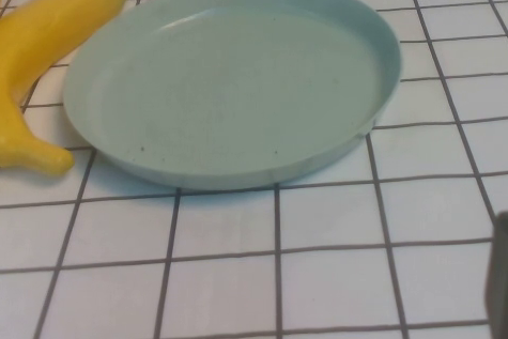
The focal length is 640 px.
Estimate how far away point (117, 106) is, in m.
0.357
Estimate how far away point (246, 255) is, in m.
0.281
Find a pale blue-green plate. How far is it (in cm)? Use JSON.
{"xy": [233, 79], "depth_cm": 37.4}
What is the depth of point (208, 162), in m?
0.322
